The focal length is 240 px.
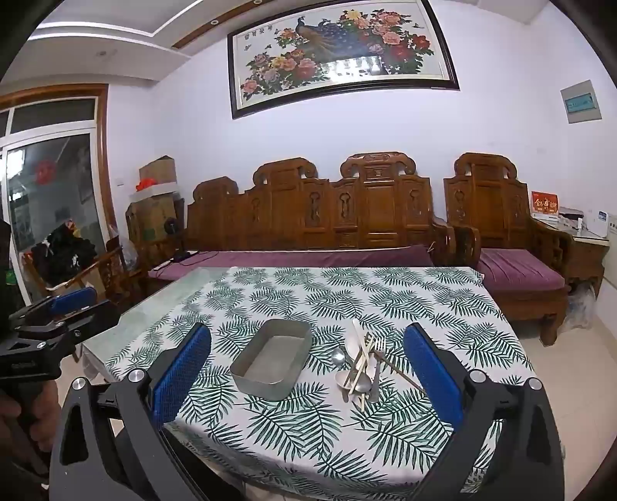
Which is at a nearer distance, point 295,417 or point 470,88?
point 295,417

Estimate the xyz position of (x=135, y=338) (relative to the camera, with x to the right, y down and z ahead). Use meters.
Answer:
(-0.571, 0.263, 0.610)

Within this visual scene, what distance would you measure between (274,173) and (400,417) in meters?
1.754

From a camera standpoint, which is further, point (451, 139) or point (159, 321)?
point (451, 139)

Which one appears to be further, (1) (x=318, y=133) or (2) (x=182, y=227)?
(2) (x=182, y=227)

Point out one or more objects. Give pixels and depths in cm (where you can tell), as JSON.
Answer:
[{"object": "leafy cloth", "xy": [270, 424], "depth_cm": 34.6}, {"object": "tabletop", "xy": [444, 293], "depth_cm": 68.3}, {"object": "glass door", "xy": [50, 200]}, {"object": "gray metal box", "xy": [272, 357], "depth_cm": 52.5}]

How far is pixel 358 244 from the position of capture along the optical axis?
62.50 inches

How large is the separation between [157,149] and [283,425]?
9.472 ft

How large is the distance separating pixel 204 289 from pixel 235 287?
159mm

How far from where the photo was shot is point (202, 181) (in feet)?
6.599

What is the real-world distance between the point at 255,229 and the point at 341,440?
171.3 centimetres

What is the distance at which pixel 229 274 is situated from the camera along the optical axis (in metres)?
1.095

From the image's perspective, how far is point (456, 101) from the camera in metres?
1.144

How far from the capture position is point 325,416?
1.166 feet

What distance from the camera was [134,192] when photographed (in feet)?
6.449

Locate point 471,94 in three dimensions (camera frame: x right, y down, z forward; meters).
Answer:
(1.176, -1.181, 1.070)

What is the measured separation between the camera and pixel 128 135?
176.5cm

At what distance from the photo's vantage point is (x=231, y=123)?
174.5 centimetres
